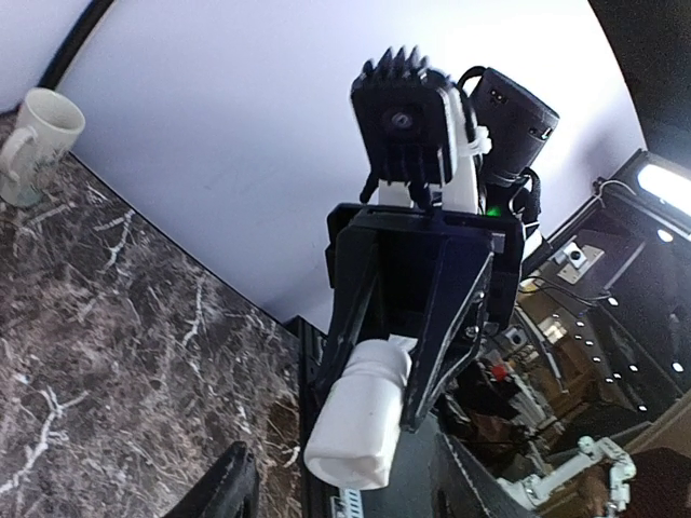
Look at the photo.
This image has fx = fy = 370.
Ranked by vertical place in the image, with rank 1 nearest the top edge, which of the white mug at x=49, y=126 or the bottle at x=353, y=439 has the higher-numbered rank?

the bottle

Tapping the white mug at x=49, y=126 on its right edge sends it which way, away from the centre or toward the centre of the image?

away from the centre

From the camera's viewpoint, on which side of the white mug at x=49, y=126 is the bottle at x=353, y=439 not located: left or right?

left

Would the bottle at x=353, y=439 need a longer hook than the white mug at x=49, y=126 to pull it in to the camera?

no

